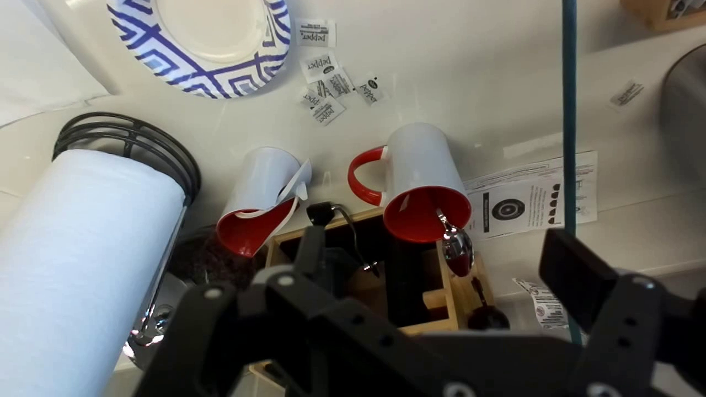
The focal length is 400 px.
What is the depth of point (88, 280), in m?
0.354
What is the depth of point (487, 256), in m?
0.636
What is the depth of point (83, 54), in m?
0.402
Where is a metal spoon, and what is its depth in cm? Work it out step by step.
Position in the image: (456, 244)
Edges: (441, 244), (470, 239)
Size in the image = sqrt((470 - 441)^2 + (244 - 239)^2) = 29 px
Real size ≈ 3.0 cm
Distance from the camera = focal length * real size / size in the image = 400 * 3.0 / 29 = 41.4 cm
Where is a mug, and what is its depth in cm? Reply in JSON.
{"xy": [415, 163], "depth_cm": 41.2}
